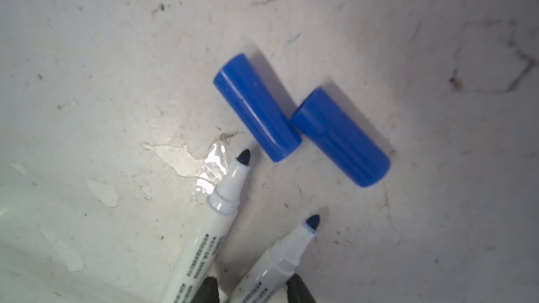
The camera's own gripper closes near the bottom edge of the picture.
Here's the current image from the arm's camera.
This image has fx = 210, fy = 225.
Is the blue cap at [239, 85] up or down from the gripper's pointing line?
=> In the gripper frame, pointing straight at the blue cap at [239, 85] requires the gripper to move up.
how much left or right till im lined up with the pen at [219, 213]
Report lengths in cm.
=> For the pen at [219, 213]: 1.0 cm to the left.
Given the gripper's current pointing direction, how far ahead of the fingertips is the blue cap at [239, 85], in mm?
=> About 8 mm along the axis.
